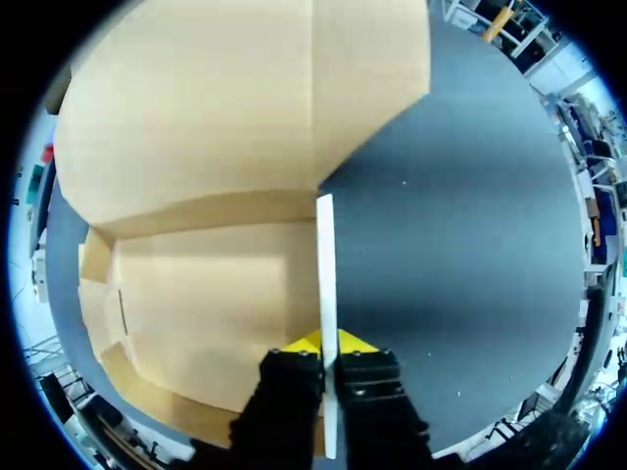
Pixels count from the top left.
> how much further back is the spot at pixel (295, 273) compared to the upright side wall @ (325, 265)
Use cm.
4.0 centimeters
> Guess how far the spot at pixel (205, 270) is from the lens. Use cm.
11.7 centimeters
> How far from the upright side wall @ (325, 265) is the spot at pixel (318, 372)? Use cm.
4.3 centimeters
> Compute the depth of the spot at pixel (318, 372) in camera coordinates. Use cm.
6.9 centimeters
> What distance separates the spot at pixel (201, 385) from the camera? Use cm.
11.5 centimeters
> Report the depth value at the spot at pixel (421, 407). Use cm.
11.8 centimeters
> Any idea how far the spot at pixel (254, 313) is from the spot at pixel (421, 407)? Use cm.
15.1 centimeters
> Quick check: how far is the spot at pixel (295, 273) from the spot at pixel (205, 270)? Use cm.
6.1 centimeters
